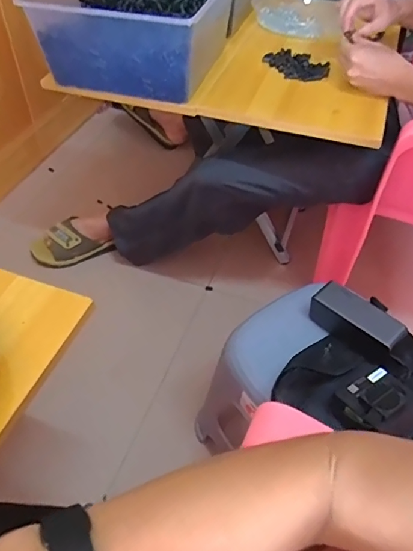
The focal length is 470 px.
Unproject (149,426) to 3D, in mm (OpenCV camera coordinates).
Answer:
(-124, 326, 1031)

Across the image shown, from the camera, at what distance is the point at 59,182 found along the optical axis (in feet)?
5.092

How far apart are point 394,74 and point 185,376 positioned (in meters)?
0.735

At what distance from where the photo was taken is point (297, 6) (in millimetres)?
1052

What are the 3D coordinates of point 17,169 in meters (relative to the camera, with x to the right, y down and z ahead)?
(-0.588, -0.329, 1.444)

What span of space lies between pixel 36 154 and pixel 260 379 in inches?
45.88

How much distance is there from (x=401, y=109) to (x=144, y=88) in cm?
47.0

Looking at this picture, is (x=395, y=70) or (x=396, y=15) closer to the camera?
(x=395, y=70)

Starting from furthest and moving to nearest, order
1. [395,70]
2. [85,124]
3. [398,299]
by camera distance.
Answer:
[85,124] > [398,299] > [395,70]

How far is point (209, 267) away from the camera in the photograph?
3.894 ft

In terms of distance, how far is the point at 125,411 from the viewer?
101.7cm

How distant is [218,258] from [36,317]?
74.3cm

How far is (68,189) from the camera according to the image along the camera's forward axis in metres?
1.569

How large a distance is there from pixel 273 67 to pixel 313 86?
0.313 feet

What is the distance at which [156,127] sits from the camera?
1.572 metres

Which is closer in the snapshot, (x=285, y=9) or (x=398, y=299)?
(x=285, y=9)

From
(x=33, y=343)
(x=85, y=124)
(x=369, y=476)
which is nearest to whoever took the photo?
(x=369, y=476)

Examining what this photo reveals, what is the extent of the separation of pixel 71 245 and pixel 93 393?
0.402 metres

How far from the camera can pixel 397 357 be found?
2.151 ft

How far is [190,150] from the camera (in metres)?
1.628

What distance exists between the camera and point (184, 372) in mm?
1082

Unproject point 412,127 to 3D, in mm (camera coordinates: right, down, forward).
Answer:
(326, -235, 736)

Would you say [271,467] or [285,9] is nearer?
[271,467]
